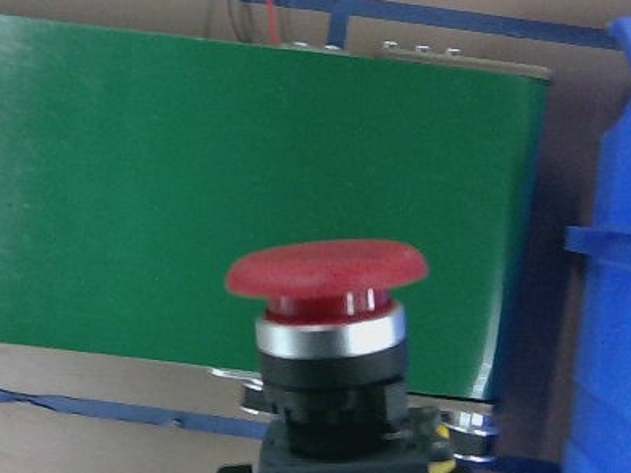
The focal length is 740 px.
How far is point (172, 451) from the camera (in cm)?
41.9
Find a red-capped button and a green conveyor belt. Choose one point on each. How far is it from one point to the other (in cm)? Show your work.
Red-capped button: pixel (327, 279), depth ~ 14.7 cm
Green conveyor belt: pixel (96, 161), depth ~ 34.0 cm
Difference in the image plane ~ 10.6 cm
Depth difference = 34.0 - 14.7 = 19.3 cm
Distance = sqrt(difference in the image plane**2 + depth difference**2) = sqrt(10.6**2 + 19.3**2) = 22.0 cm
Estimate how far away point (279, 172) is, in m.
0.339
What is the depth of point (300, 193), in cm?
33.8
